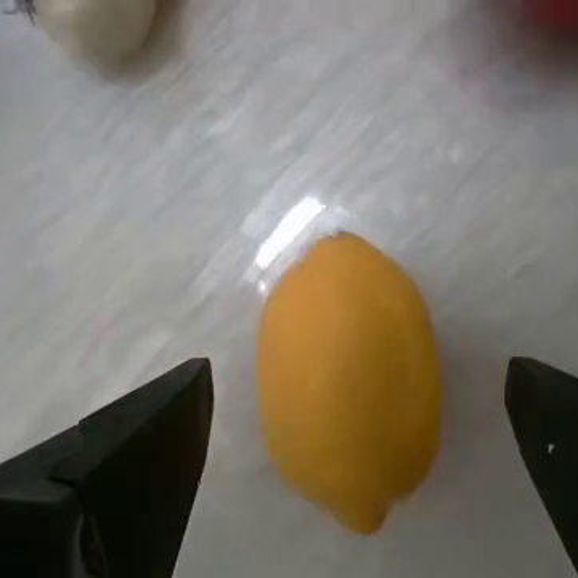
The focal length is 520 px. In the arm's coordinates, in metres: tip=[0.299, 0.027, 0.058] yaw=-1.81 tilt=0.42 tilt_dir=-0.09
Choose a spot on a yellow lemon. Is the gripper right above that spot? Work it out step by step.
Yellow lemon: pixel (347, 354)
Going straight down, the gripper lands at: (358, 378)
Offset right in the image ≈ -0.003 m
Offset up in the image ≈ 0.005 m
Image right, in the arm's axes = (cos(yaw), sin(yaw)) = (cos(-1.81), sin(-1.81)) = (-0.237, -0.972)
Image up, in the arm's axes = (-sin(yaw), cos(yaw)) = (0.972, -0.237)
Move = offset right × image right + offset up × image up = -0.003 × (-0.237, -0.972) + 0.005 × (0.972, -0.237) = (0.006, 0.002) m
New position = tip + move = (0.299, 0.027) + (0.006, 0.002) = (0.305, 0.029) m
Length of the move = √(0.006² + 0.002²) = 0.006 m
Lined up (within 0.02 m)? 0.006 < 0.02, so yes
